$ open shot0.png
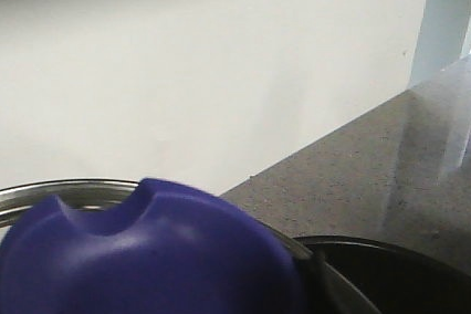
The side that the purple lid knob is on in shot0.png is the left.
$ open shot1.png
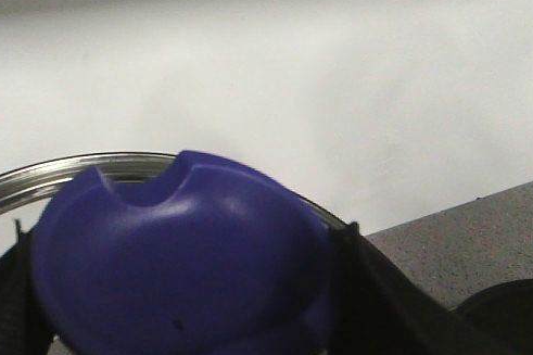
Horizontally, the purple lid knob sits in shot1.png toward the left.
